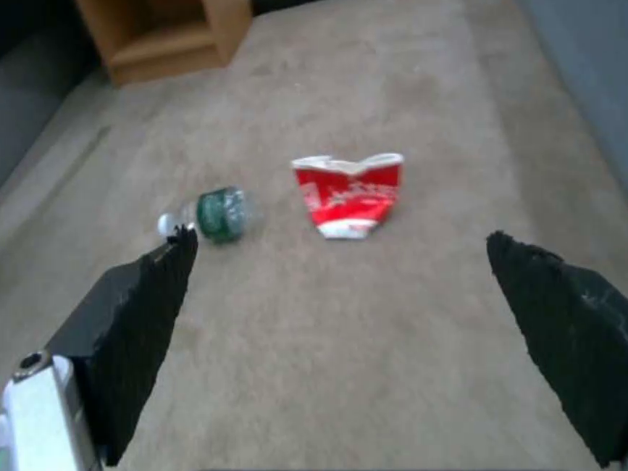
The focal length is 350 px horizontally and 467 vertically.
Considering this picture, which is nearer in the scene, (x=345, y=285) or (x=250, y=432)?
(x=250, y=432)

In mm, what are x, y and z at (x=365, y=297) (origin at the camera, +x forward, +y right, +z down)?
(471, 69, 62)

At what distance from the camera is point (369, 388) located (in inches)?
15.62

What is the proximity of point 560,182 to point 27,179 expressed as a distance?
45.24 inches

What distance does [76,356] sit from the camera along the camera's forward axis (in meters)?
0.071

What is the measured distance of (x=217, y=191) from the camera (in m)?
0.562

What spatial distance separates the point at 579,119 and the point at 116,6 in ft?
4.209

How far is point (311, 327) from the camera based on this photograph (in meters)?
0.459

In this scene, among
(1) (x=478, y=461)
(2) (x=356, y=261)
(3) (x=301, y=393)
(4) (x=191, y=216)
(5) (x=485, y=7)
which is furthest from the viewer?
(5) (x=485, y=7)

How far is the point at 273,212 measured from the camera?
0.614m

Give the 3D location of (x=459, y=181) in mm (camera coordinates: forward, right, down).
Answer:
(561, 231, -64)

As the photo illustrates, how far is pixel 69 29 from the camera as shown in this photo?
1256mm

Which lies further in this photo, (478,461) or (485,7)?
(485,7)

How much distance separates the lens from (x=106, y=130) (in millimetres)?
963

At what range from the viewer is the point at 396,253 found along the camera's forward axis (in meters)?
0.503

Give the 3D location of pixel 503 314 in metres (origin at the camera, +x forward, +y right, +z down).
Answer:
(0.414, 0.224, 0.070)

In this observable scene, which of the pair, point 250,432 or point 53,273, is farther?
point 53,273

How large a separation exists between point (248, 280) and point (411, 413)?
274mm

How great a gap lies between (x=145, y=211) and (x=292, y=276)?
14.29 inches

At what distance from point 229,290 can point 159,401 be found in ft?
0.481

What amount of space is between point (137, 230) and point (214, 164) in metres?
0.182

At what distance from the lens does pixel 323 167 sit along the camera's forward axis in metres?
0.519

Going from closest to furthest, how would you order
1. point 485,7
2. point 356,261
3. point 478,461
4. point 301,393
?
1. point 478,461
2. point 301,393
3. point 356,261
4. point 485,7
